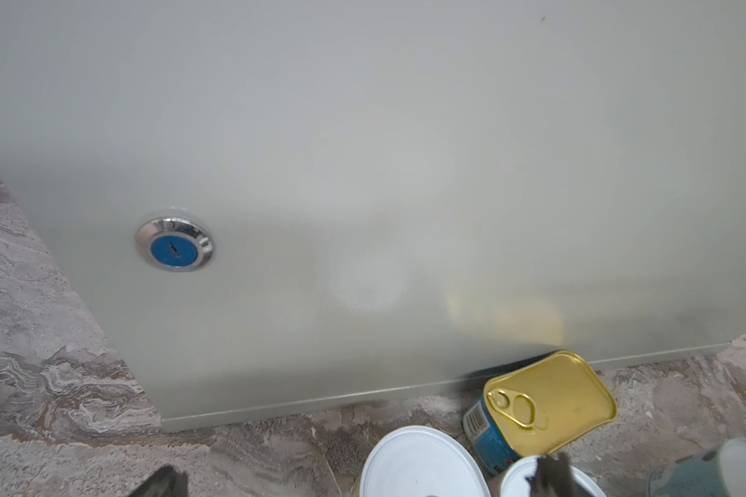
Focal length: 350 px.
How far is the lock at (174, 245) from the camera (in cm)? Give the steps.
True span ≈ 2.2 cm
Opposite edges: (172, 216), (176, 271)
Span in pixels = √((176 - 172)² + (271 - 216)²) = 55 px
Depth = focal length × true span / span in pixels = 350 × 2.2 / 55 = 14.0 cm
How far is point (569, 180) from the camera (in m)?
0.150
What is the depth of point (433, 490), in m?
0.199
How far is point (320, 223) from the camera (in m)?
0.142
